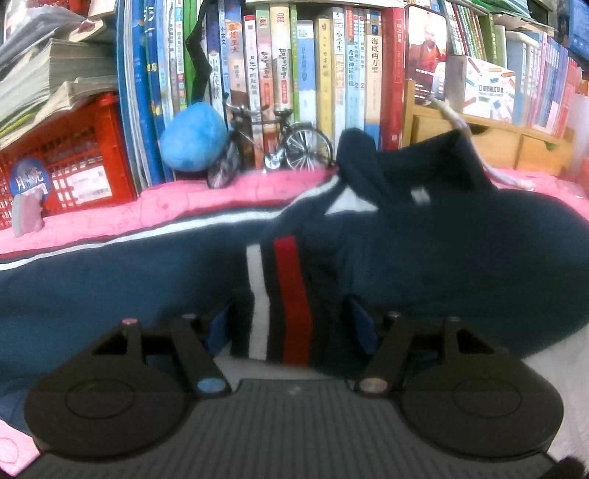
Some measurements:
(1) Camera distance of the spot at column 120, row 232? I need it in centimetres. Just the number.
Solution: 23.6
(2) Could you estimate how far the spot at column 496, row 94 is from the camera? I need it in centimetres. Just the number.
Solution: 29.6
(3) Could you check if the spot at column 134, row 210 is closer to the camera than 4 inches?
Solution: No
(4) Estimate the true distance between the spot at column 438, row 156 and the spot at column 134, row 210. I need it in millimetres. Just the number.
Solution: 342
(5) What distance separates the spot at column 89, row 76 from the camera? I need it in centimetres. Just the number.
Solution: 19.2
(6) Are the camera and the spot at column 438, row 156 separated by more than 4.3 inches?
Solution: Yes
